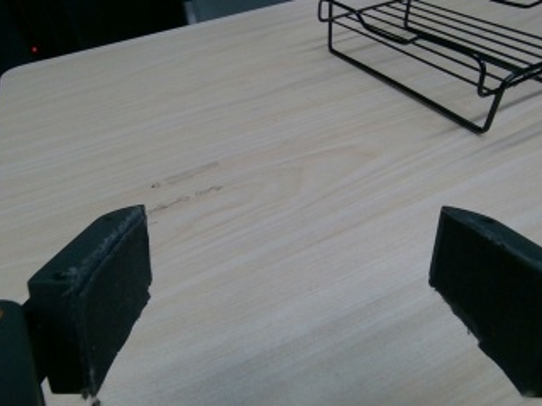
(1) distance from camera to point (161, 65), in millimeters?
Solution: 408 mm
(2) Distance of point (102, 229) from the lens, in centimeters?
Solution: 8.3 cm
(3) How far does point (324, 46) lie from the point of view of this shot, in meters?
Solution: 0.411 m
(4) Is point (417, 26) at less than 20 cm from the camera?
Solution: no
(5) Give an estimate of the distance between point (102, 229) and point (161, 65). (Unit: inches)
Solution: 14.7 in
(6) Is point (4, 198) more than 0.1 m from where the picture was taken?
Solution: yes
